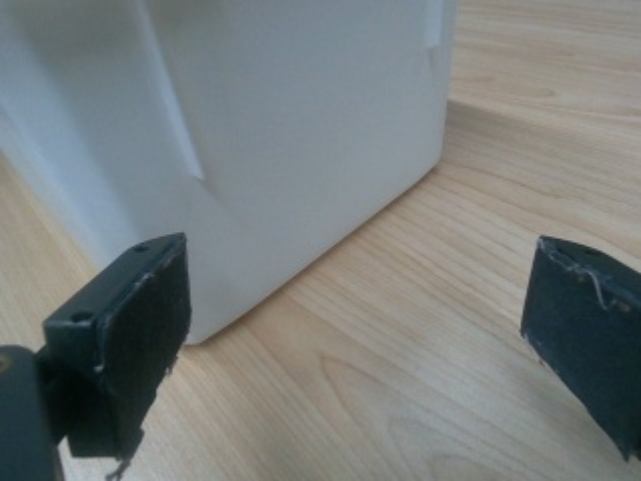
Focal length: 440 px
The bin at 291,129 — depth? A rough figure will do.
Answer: Roughly 5 in from the viewpoint.
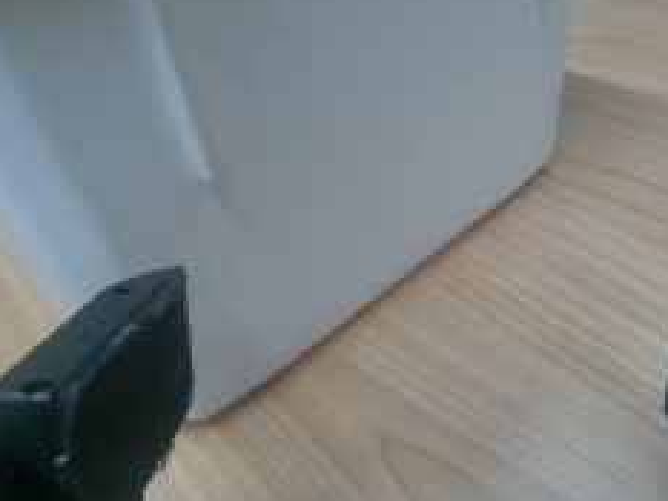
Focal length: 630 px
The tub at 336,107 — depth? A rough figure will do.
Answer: Roughly 5 in from the viewpoint.
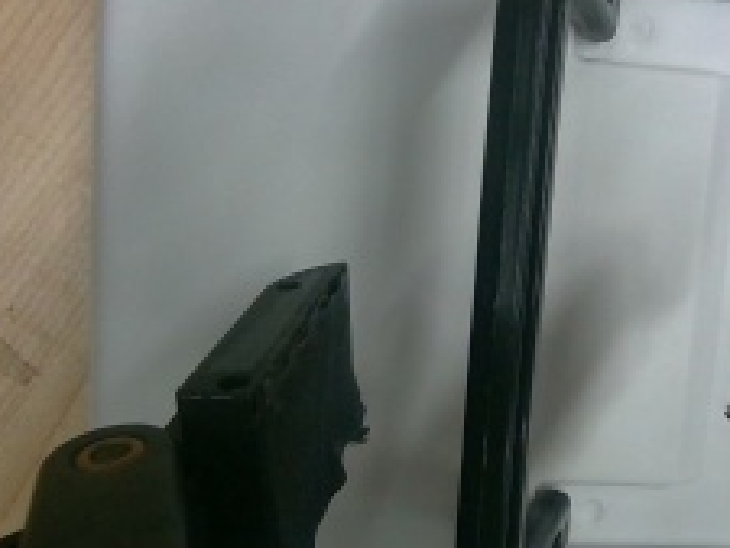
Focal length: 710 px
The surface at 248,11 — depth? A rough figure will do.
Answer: Roughly 5 in from the viewpoint.
